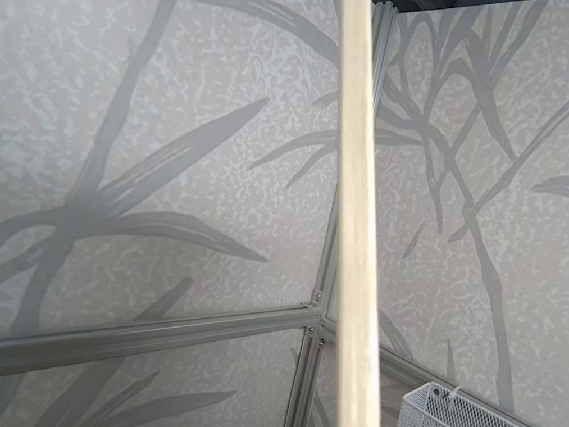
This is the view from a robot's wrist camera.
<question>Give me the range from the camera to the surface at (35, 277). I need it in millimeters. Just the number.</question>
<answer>468</answer>
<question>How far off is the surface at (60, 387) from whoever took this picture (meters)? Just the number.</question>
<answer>0.505</answer>
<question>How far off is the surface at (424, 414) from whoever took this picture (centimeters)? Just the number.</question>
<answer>52.9</answer>
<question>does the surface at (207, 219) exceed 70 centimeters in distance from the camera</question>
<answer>Nope.</answer>
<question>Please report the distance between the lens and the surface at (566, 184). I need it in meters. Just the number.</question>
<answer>0.463</answer>
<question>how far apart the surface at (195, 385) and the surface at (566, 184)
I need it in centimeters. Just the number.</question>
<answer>62.7</answer>
